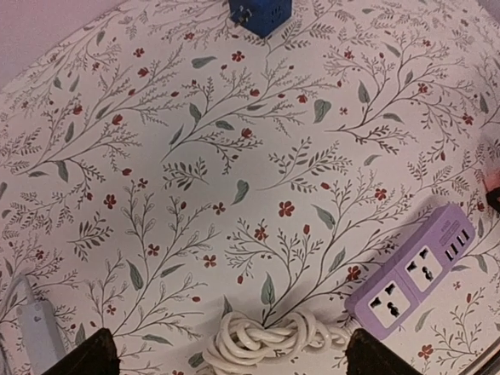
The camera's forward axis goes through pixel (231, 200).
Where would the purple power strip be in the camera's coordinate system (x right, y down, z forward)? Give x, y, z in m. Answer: 0.148, 0.087, 0.231
